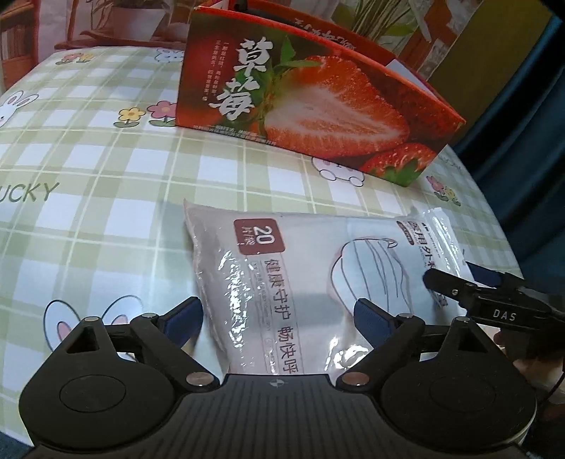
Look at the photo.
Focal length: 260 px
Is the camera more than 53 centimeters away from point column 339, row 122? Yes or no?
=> no
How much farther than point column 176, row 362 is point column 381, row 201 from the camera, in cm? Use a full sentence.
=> The distance from the camera to point column 381, row 201 minus the distance to point column 176, row 362 comes out to 21.9 centimeters.
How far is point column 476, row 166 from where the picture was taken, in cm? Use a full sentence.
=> In this image, the depth of point column 476, row 166 is roughly 64.9 centimeters.
